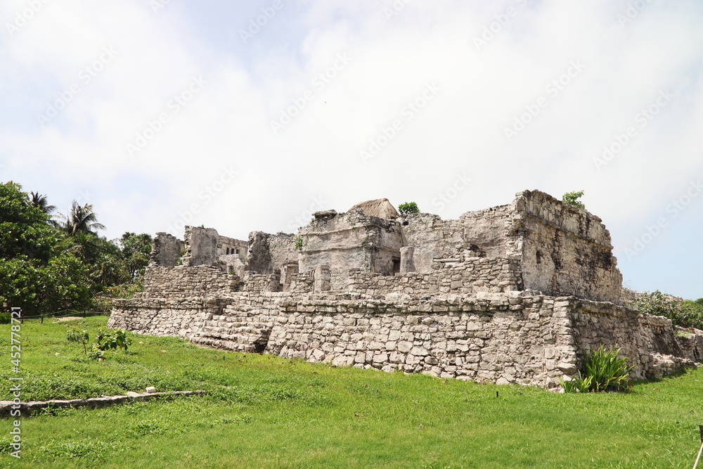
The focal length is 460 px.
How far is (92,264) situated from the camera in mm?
35281

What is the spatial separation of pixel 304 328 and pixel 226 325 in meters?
2.75

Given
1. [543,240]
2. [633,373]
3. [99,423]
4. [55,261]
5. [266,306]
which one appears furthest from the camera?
[55,261]

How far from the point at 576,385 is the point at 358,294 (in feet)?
17.5

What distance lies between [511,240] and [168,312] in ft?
38.7

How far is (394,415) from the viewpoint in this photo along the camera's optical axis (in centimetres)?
635

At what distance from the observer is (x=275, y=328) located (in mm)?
12047

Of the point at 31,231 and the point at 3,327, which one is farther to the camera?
the point at 31,231

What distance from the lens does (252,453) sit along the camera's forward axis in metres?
4.75

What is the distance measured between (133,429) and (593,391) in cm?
717

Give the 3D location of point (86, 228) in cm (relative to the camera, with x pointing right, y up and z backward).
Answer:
(-2358, 50, -4072)

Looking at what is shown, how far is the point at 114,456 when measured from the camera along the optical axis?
452 centimetres

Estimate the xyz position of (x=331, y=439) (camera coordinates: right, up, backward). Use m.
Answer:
(-0.23, -2.35, -5.27)

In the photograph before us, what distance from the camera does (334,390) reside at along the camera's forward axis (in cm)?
766

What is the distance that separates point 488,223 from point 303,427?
1559cm

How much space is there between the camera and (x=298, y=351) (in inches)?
445

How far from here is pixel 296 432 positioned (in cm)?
548

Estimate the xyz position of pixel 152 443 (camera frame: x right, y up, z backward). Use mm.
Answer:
(-2133, -2242, -4922)

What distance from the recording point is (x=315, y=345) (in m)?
11.2

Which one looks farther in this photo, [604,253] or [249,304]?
[604,253]

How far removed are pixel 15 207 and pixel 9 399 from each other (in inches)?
742

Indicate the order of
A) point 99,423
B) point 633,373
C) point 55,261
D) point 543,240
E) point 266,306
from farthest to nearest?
point 55,261 → point 543,240 → point 266,306 → point 633,373 → point 99,423

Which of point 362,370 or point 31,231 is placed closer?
point 362,370
